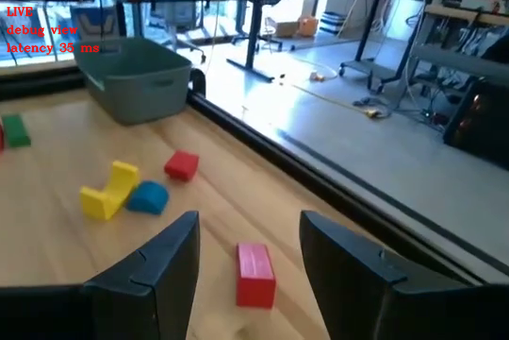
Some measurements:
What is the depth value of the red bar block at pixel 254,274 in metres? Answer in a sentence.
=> The red bar block at pixel 254,274 lies at roughly 0.247 metres from the camera.
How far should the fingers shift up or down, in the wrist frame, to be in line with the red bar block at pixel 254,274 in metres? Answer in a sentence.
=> The gripper's vertical error to the red bar block at pixel 254,274, expressed in its own frame, is 0.109 metres down.
